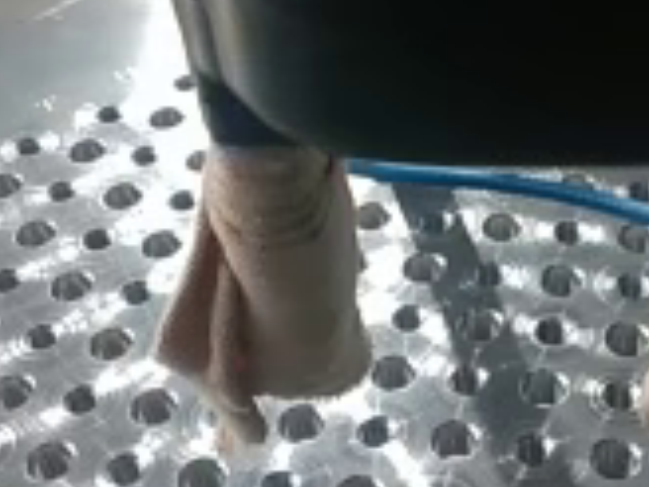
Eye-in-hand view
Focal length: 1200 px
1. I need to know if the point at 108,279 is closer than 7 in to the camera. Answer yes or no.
No
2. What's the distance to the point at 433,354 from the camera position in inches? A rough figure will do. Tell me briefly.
I'd say 9 in.
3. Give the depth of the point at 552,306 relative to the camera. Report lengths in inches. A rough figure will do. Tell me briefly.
The camera is 9 in from the point at 552,306.
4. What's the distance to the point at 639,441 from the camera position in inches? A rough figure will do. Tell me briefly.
Roughly 8 in.
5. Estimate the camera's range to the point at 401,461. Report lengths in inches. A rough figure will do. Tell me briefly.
I'd say 8 in.
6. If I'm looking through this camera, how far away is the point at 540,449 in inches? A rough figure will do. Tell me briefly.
8 in, roughly.
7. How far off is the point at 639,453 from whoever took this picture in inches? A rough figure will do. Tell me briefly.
It's about 8 in away.
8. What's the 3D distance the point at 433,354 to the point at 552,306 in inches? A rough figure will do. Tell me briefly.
I get 1 in.
